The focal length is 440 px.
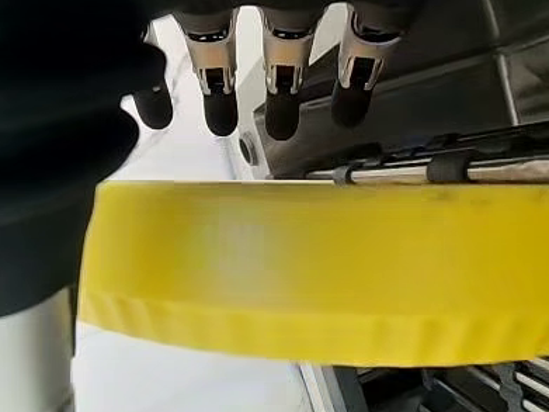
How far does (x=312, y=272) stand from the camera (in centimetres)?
9.9

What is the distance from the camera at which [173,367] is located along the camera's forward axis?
1.809 feet

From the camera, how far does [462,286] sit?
0.324 ft

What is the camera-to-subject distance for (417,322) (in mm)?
100

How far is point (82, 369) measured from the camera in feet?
1.714

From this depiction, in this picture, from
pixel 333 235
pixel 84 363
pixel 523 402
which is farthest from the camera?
pixel 84 363

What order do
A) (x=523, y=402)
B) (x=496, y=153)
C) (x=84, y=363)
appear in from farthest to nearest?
(x=84, y=363) > (x=523, y=402) > (x=496, y=153)

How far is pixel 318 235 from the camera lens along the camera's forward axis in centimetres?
9.8

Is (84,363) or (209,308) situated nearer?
(209,308)

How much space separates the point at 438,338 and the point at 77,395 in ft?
1.771

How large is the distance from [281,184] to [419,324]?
4.2cm

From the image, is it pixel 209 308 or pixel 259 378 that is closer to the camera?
pixel 209 308

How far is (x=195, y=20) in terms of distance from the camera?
108 millimetres

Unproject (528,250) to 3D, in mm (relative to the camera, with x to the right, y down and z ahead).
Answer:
(54, 9, 100)

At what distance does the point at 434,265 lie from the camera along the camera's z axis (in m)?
0.099

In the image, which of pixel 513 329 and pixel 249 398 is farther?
pixel 249 398

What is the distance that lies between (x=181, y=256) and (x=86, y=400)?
1.698ft

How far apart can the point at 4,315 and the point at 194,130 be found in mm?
458

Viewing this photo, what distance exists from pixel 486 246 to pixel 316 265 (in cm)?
3.6

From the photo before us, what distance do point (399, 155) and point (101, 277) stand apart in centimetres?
14.8

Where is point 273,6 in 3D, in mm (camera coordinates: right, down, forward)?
(0, -41, 90)

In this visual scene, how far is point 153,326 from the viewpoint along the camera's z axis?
11.7 cm

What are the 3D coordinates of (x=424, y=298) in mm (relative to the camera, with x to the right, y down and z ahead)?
(32, 20, 99)
